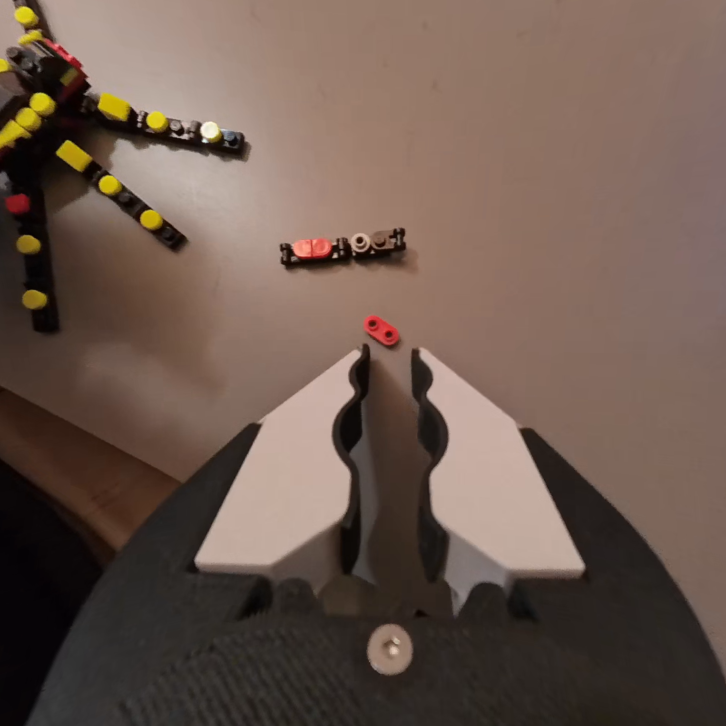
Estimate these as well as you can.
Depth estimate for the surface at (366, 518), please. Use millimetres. 149 mm
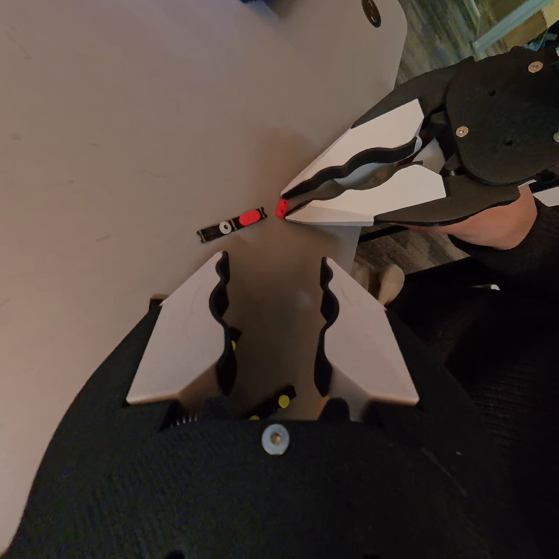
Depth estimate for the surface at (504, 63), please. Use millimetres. 127 mm
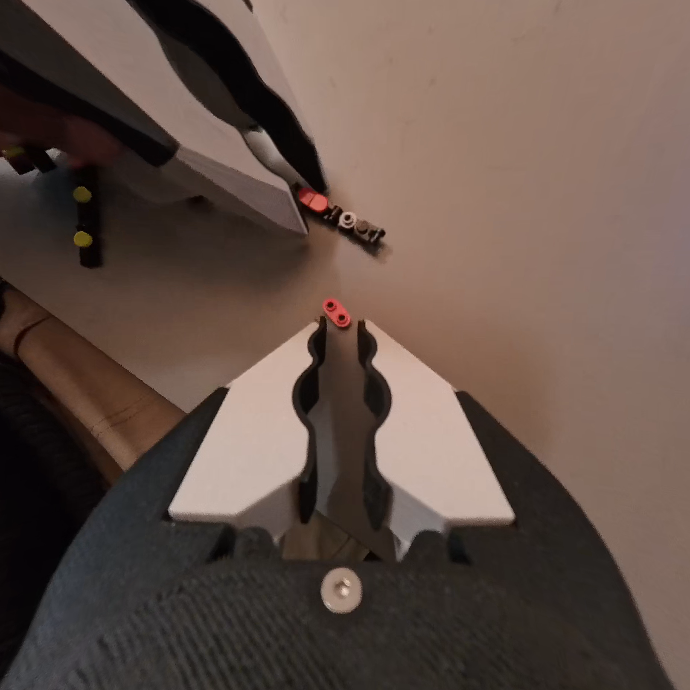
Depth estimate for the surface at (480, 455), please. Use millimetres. 75 mm
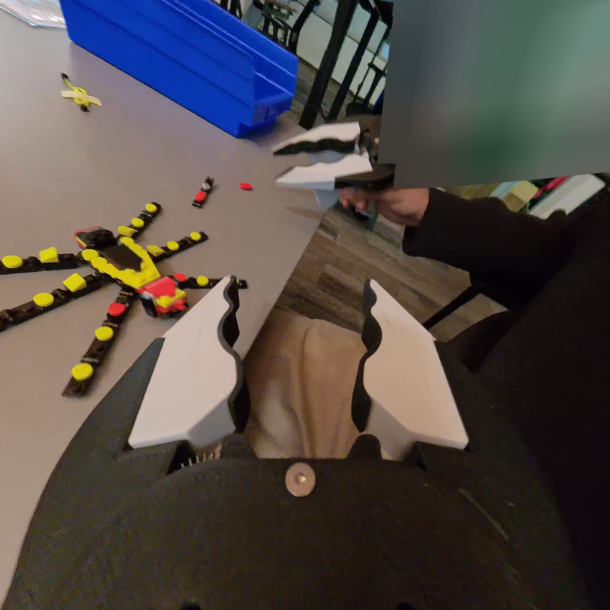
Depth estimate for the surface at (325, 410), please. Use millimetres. 191 mm
